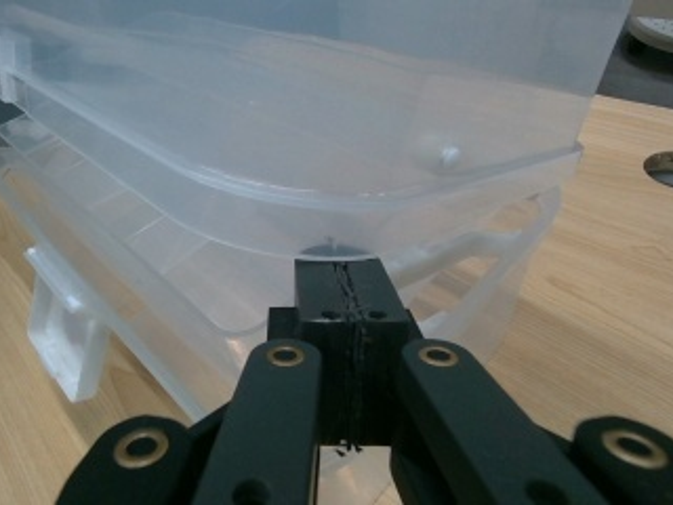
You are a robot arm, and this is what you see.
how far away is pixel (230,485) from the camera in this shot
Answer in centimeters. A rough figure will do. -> 5
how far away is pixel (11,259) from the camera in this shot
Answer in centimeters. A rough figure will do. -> 37
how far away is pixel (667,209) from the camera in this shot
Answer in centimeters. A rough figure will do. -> 34
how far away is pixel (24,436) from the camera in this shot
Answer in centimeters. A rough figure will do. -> 25
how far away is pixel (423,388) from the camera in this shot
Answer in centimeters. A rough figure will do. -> 7
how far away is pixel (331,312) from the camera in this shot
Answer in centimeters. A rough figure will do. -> 9
